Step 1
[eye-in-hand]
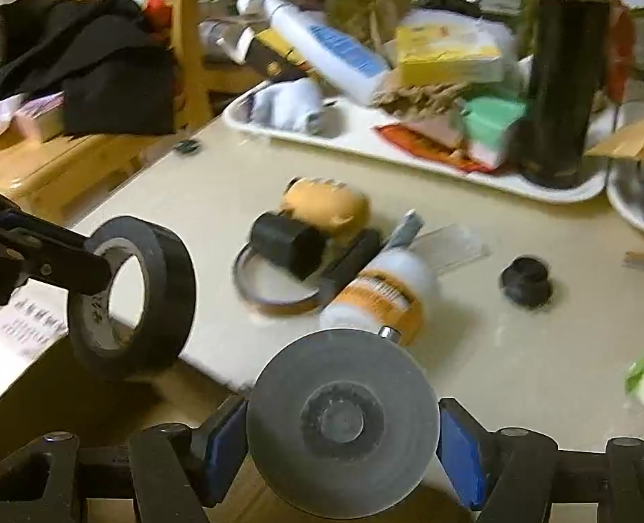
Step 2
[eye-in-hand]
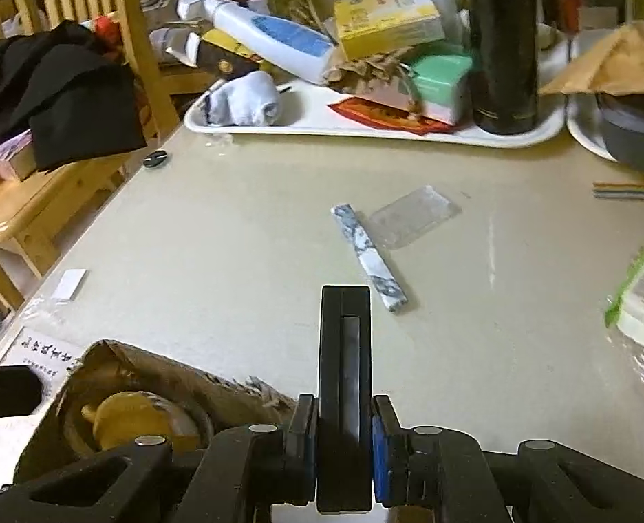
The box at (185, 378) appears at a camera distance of 0.268m.
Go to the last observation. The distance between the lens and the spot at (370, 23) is 0.460m.
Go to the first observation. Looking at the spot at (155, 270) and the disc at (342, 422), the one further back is the spot at (155, 270).
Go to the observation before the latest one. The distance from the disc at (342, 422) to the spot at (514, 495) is 0.063m.
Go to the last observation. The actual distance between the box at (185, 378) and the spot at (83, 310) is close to 0.222m.
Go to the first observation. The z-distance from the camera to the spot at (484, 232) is 0.420m.
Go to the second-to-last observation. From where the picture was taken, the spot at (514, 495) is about 0.067m away.
